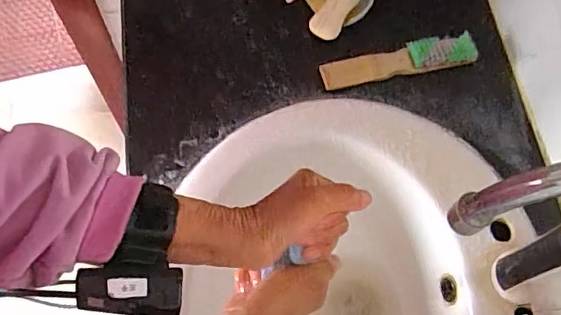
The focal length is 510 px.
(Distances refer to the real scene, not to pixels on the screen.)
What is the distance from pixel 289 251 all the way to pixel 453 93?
356mm

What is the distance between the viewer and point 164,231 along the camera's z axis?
0.367 metres

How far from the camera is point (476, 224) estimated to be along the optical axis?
29.4 cm

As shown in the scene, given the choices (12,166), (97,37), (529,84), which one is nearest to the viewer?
(12,166)

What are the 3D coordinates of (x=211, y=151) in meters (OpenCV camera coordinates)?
(-0.079, -0.007, 0.605)

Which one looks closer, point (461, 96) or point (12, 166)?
point (12, 166)

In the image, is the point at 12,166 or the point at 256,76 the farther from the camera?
the point at 256,76

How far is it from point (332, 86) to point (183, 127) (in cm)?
19.1

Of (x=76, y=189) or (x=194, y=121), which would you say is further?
(x=194, y=121)

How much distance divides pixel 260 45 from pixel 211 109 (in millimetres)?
111

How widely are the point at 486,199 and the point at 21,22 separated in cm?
161.7

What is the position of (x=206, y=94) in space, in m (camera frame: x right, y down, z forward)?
(-0.092, -0.080, 0.655)

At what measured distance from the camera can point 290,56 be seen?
0.664 m

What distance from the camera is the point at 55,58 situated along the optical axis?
1562 millimetres

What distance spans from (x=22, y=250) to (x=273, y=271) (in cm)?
19.0

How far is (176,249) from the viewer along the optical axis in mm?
383

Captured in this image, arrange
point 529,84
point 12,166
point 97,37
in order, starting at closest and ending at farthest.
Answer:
point 12,166 → point 529,84 → point 97,37

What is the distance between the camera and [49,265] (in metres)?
0.347

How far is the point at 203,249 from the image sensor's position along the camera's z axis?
39.1 centimetres

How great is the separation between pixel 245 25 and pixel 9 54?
1.151m

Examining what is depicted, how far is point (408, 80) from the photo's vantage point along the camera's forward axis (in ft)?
2.141

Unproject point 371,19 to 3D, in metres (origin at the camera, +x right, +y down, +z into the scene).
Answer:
(0.122, -0.185, 0.676)

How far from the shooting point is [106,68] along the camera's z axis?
999 millimetres
